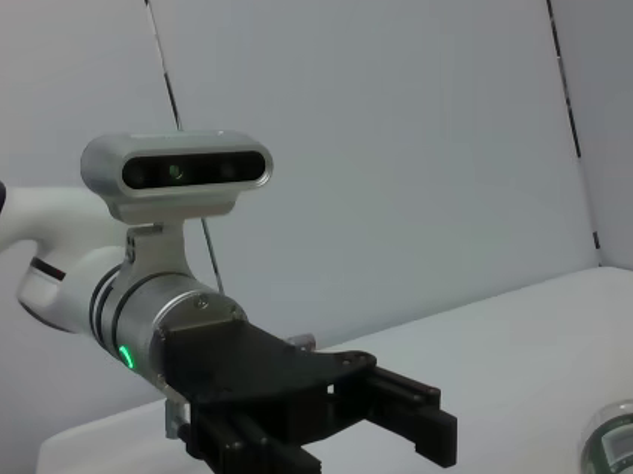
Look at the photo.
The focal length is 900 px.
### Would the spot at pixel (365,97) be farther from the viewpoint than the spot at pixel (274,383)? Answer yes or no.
yes

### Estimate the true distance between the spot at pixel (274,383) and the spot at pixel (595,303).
0.562 m

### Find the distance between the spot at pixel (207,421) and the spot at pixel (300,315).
0.574 m

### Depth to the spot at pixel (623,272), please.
0.951 m

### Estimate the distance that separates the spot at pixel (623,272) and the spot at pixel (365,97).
0.327 m

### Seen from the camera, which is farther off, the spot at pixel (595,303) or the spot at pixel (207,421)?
the spot at pixel (595,303)

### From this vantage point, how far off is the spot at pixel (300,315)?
0.938 m

